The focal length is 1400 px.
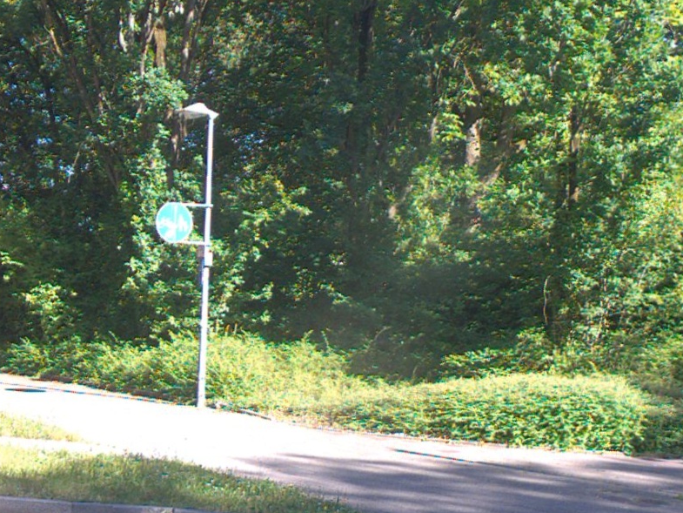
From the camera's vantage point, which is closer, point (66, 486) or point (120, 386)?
point (66, 486)

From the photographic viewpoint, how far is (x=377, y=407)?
19.4 metres

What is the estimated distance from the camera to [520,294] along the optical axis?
23935 millimetres

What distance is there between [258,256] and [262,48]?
559 inches

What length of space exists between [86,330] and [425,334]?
785 centimetres

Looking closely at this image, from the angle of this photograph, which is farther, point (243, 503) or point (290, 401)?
point (290, 401)

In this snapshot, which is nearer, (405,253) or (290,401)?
(290,401)

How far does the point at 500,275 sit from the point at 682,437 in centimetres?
635

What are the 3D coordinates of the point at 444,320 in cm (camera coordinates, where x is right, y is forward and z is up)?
(194, 2716, -117)

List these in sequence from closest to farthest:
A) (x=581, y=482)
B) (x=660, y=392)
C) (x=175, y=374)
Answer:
1. (x=581, y=482)
2. (x=660, y=392)
3. (x=175, y=374)

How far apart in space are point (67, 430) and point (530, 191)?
335 inches

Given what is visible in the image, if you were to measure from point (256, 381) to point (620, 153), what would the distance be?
642 centimetres

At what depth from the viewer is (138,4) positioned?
82.3 feet

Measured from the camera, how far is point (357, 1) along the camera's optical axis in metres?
26.0

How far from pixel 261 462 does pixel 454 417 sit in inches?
166

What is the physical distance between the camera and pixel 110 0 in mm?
25734

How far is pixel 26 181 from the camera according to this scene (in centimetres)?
3525

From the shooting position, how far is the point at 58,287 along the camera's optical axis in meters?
29.4

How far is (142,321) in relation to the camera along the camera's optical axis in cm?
2849

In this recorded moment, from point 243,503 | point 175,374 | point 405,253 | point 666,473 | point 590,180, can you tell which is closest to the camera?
point 243,503

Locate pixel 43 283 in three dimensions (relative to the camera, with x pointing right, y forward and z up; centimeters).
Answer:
(-642, 2979, -54)

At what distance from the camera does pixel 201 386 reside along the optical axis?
22.6 metres

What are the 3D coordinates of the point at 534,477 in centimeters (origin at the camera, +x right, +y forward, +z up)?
(199, 1478, -219)
